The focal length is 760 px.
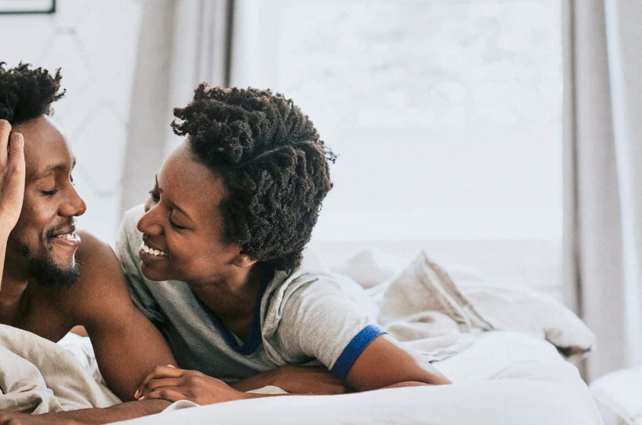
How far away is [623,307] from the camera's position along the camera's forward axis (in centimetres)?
289

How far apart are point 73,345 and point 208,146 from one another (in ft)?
2.07

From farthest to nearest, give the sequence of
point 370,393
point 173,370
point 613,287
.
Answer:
point 613,287
point 173,370
point 370,393

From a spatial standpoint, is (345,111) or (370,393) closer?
(370,393)

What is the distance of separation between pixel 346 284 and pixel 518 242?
136cm

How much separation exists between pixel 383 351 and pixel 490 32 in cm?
236

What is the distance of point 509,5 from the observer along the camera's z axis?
3.37 metres

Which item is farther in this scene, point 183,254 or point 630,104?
point 630,104

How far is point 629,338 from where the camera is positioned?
9.47 feet

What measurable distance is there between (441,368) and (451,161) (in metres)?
1.85

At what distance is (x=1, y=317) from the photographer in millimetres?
1508

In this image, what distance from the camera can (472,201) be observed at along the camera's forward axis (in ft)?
11.0

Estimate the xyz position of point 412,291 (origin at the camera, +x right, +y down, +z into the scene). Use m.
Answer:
(0.25, 0.22, 2.09)

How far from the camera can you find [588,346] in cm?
216

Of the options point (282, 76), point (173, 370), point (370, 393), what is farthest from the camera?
point (282, 76)

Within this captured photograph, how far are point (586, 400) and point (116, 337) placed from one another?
33.7 inches

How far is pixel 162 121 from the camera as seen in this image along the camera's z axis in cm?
316

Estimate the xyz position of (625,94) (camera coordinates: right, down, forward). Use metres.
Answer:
(1.15, -0.45, 2.93)

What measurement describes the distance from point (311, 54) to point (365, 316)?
2195mm

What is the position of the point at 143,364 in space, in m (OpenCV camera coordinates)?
(-0.34, 0.29, 1.42)

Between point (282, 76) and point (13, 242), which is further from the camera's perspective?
point (282, 76)

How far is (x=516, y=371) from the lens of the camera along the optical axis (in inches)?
58.0

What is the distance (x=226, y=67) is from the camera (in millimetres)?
3070
